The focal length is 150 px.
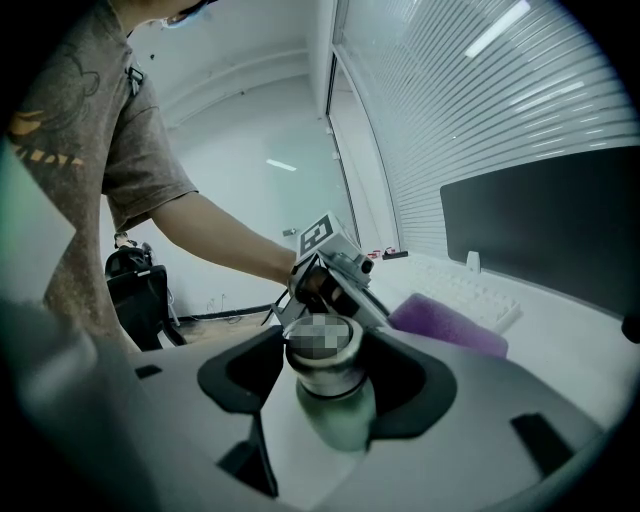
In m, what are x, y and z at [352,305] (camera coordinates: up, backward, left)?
(-0.046, -0.132, -0.027)

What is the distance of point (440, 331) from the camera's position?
3.15 inches

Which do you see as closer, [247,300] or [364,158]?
[364,158]

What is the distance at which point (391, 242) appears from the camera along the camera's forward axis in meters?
1.867

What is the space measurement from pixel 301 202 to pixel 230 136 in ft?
4.816

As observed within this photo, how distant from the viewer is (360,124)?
5.325 ft

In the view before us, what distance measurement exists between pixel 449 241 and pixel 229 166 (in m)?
2.384

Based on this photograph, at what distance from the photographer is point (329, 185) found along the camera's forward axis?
1.677 metres

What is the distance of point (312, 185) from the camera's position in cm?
169.1

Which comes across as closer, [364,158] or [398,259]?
[398,259]

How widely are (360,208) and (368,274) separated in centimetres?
182.0

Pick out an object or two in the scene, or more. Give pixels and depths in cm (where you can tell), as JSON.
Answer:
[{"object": "metal cap", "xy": [320, 351], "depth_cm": 8.7}, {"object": "green drink bottle", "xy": [336, 406]}, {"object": "cloth", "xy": [449, 325], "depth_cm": 7.8}]

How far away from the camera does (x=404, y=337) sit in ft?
0.247

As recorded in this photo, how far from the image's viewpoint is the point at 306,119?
1.545 meters

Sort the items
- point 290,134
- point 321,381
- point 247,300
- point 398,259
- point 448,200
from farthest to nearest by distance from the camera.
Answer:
1. point 247,300
2. point 290,134
3. point 398,259
4. point 448,200
5. point 321,381

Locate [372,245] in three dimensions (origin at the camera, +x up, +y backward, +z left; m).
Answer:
(0.119, -1.956, -0.660)

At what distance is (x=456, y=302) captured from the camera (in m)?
0.209

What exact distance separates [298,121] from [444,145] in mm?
1956
